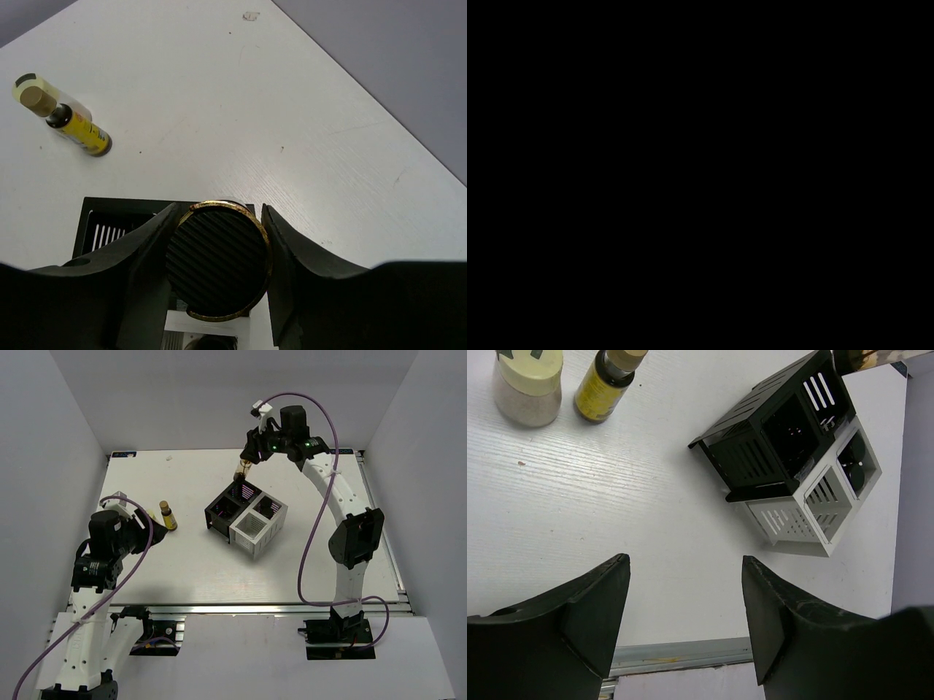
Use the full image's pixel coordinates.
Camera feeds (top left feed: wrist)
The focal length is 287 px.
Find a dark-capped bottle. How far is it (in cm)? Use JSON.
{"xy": [86, 135], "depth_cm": 41.3}
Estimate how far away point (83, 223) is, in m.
0.306
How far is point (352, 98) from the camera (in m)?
0.458
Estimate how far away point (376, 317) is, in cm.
3.9
